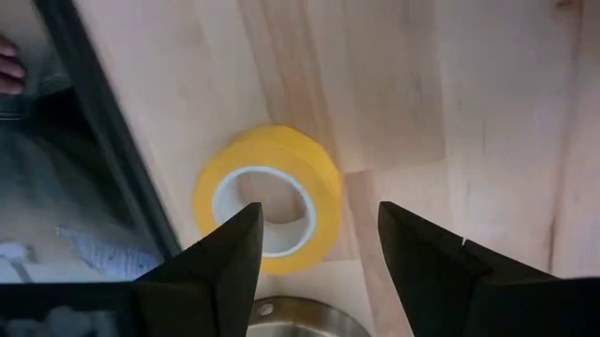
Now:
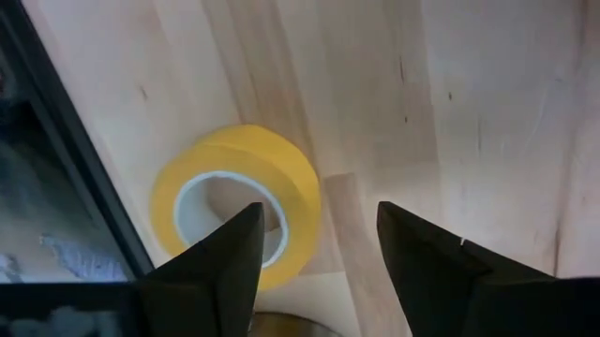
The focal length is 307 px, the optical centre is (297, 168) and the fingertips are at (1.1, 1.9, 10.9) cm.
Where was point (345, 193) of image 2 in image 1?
[362, 188]
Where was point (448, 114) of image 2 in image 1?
[457, 120]
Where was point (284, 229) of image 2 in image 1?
[311, 218]
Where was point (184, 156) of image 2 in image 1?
[222, 153]
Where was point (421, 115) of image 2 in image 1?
[432, 121]
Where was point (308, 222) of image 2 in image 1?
[332, 212]
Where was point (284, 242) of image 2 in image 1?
[310, 231]
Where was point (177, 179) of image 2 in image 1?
[217, 174]
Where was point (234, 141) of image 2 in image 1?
[267, 140]
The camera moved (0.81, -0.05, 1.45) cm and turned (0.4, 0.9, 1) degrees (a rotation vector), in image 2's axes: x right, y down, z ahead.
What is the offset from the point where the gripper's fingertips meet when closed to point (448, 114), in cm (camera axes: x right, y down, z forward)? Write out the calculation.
Match in image 1: (457, 120)
Lens distortion: small
With the camera's turn undone = (457, 120) rotated by (-0.4, -0.9, -1) degrees = (450, 120)
Disparity in y = 120 − 114 = 6 px, too small to triangulate
Estimated depth ≈ 10.2 cm
Right of the camera = (x − centre x) × depth ÷ focal length = (448 − 297) × 10.2 ÷ 307 = 5.0 cm
Down from the camera = (y − centre y) × depth ÷ focal length = (114 − 168) × 10.2 ÷ 307 = -1.8 cm
From the fingertips = (right, down, depth) − fingertips = (5.0, -1.8, 10.2) − (1.1, 1.9, 10.9) = (3.9, -3.7, -0.7) cm
Between the fingers? no
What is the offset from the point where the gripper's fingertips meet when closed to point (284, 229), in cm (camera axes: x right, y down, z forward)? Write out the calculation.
Match in image 1: (311, 218)
Lens distortion: small
With the camera's turn undone = (311, 218) rotated by (-0.4, -0.9, -1) degrees = (307, 220)
Disparity in x = 307 − 284 = 23 px
Pixels from centre = 307 − 297 = 10 px
Depth = (focal length × move right − pixels from centre × move ahead) ÷ disparity = (307 × 0.81 − 10 × 1.45) ÷ 23 = (248.67 − 14.5) ÷ 23 = 234.17 ÷ 23 = 10.2 cm
Right of the camera = (x − centre x) × depth ÷ focal length = (284 − 297) × 10.2 ÷ 307 = -0.4 cm
Down from the camera = (y − centre y) × depth ÷ focal length = (229 − 168) × 10.2 ÷ 307 = 2.0 cm
From the fingertips = (right, down, depth) − fingertips = (-0.4, 2.0, 10.2) − (1.1, 1.9, 10.9) = (-1.5, 0.1, -0.7) cm
Between the fingers? yes
